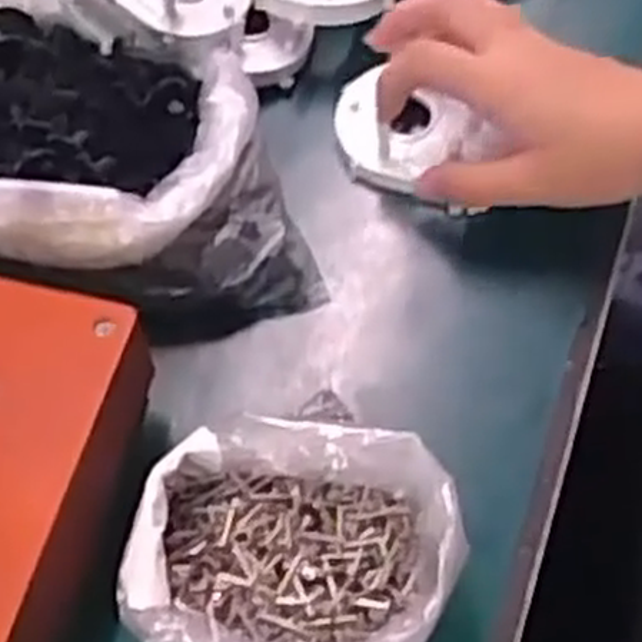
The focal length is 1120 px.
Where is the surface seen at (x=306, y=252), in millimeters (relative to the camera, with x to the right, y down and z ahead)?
(-6, -29, 481)

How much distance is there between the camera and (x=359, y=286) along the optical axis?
481 millimetres

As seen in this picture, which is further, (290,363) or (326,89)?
(326,89)

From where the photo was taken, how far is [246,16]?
0.51 meters

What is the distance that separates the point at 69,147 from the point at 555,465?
24.4 centimetres

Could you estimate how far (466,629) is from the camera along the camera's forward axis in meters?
0.41

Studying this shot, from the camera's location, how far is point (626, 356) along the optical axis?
63.4cm

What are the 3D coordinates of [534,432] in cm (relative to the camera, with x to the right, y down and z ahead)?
(8.6, 4.5, 45.0)

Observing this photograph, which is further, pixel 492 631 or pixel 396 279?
pixel 396 279

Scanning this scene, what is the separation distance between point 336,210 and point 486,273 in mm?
73

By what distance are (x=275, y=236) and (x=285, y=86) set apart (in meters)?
0.09

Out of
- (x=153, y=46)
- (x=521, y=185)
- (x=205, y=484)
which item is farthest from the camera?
(x=153, y=46)

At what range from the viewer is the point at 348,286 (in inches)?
18.91

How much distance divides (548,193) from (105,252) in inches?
7.00

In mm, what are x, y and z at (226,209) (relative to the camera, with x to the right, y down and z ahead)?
(-39, -46, 461)

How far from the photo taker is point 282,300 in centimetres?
47.5

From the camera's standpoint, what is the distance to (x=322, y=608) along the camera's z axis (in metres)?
0.37

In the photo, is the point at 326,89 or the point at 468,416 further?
the point at 326,89

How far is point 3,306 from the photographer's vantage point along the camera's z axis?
0.41 metres

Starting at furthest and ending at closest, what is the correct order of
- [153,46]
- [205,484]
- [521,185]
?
[153,46] > [521,185] > [205,484]

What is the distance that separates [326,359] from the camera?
1.537ft

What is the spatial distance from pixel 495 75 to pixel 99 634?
0.863ft

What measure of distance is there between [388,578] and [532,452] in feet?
0.32
